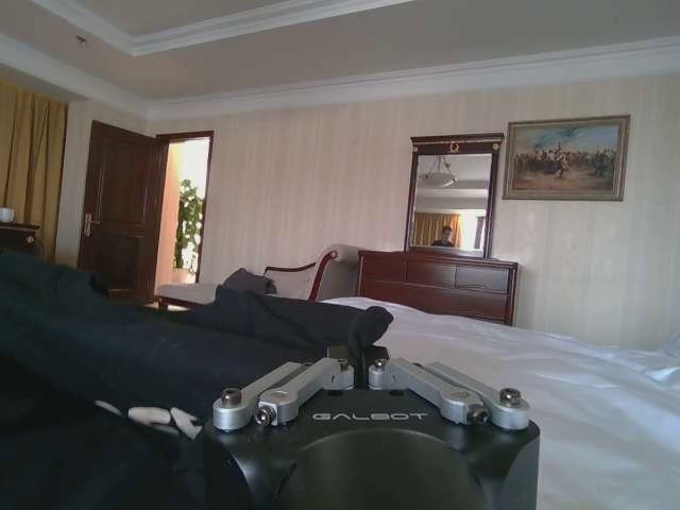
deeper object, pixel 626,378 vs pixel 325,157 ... pixel 325,157
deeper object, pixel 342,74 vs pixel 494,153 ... pixel 342,74
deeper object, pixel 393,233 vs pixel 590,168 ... pixel 393,233
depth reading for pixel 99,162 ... 4.5 metres
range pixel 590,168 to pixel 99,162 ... 4.7 metres
